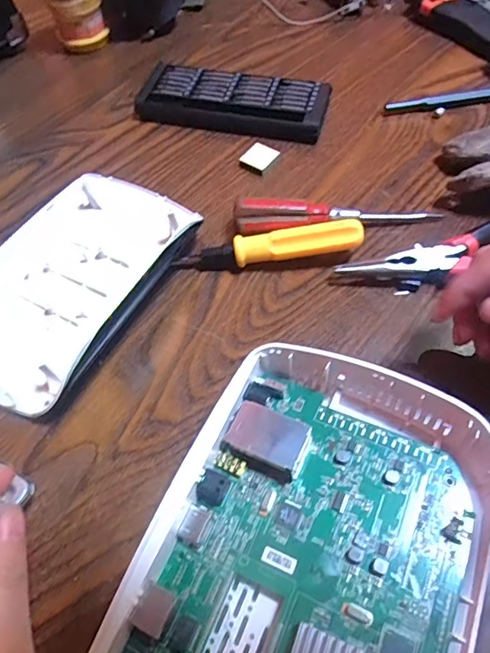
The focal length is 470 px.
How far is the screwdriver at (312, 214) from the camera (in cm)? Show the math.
Edges: (234, 216), (442, 216)
Actual size across the view ~ 14.3 cm
Apparent size = 442 - 234 = 208 px
Depth = focal length * actual size / apparent size = 470 * 14.3 / 208 = 32.3 cm
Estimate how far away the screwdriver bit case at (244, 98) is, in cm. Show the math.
Edges: (139, 92), (326, 115)
Actual size across the view ~ 16.1 cm
Apparent size = sqrt((326 - 139)**2 + (115 - 92)**2) = 188 px
Depth = focal length * actual size / apparent size = 470 * 16.1 / 188 = 40.3 cm
